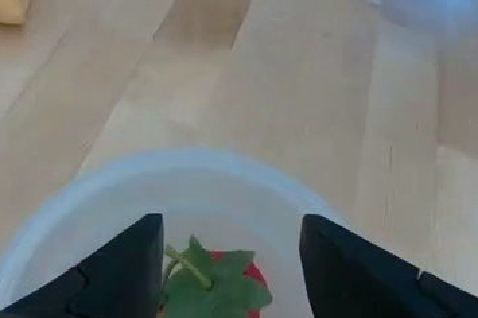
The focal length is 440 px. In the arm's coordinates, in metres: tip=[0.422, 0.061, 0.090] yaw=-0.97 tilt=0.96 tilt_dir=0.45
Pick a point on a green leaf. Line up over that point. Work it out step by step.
Green leaf: pixel (209, 298)
Where the gripper would land: (205, 277)
Gap right in the image ≈ 0.002 m
Gap up in the image ≈ -0.006 m
Image right, in the arm's axes = (cos(yaw), sin(yaw)) = (cos(-0.97), sin(-0.97)) = (0.565, -0.825)
Image up, in the arm's axes = (-sin(yaw), cos(yaw)) = (0.825, 0.565)
Move = gap right × image right + gap up × image up = 0.002 × (0.565, -0.825) + (-0.006) × (0.825, 0.565) = (-0.004, -0.005) m
Target = tip + move = (0.422, 0.061) + (-0.004, -0.005) = (0.418, 0.056) m
Length of the move = √((-0.004)² + (-0.005)²) = 0.006 m
Lined up already (within 0.02 m)? 0.006 < 0.02, so yes
